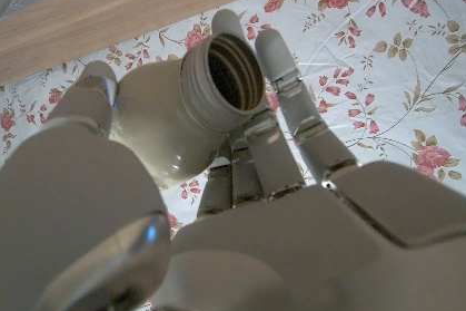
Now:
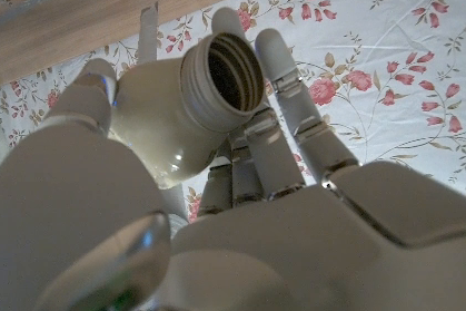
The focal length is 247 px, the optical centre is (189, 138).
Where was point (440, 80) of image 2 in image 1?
[360, 91]
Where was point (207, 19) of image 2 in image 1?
[164, 38]
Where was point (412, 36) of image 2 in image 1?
[336, 54]
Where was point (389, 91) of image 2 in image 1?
[323, 101]
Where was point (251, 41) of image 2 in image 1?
hidden
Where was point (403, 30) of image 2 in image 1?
[329, 50]
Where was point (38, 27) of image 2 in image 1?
out of view
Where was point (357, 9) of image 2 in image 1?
[292, 32]
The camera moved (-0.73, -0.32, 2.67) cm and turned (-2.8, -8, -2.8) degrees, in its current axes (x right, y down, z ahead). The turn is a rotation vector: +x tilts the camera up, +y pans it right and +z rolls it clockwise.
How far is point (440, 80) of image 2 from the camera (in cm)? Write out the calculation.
Match in image 1: (360, 91)
Lens distortion: small, but non-square pixels can throw off triangulation
Depth ≈ 43.1 cm
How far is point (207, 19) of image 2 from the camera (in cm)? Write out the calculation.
Match in image 1: (164, 38)
Lens distortion: small, but non-square pixels can throw off triangulation
Depth ≈ 55.6 cm
